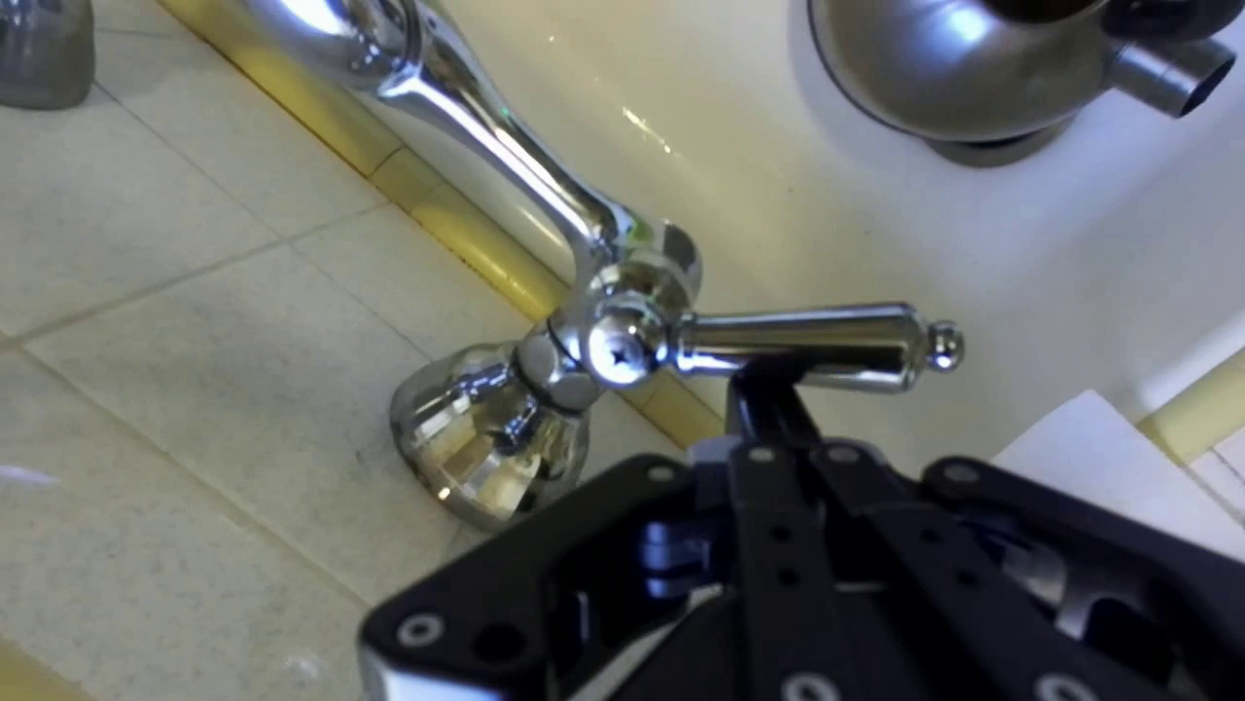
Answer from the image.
line length the chrome lever handle at pixel <862, 347> to the silver tap at pixel <486, 412>: 5 inches.
the chrome lever handle at pixel <862, 347> camera distance: 6 inches.
the silver tap at pixel <486, 412> depth (from camera): 9 inches.
